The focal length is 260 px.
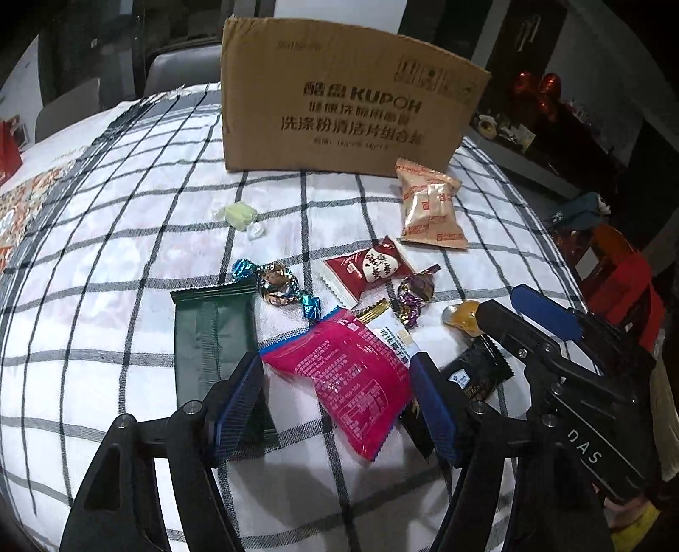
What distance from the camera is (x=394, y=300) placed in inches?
6.73

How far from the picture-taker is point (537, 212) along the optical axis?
185.3cm

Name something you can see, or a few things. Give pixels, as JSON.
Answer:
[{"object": "desk", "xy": [106, 237]}]

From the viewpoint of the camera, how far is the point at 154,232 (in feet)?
0.54

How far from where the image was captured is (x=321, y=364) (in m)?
0.11

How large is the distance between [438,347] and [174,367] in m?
0.16

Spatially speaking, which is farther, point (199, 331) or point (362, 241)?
point (362, 241)

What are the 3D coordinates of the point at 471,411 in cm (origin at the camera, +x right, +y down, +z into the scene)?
(4.3, 3.9, 6.9)

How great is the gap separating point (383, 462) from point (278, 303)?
0.11 metres

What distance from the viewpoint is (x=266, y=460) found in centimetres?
10.6

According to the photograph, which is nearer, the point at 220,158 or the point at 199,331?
the point at 199,331

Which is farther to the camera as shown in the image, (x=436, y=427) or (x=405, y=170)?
(x=405, y=170)

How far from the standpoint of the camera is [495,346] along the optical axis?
151mm

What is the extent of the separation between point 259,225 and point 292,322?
0.259 ft

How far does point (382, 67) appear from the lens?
0.15 meters

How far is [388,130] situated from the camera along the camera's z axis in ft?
0.66

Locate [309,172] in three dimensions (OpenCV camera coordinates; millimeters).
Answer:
(-26, -112, 234)

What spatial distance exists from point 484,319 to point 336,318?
0.266ft
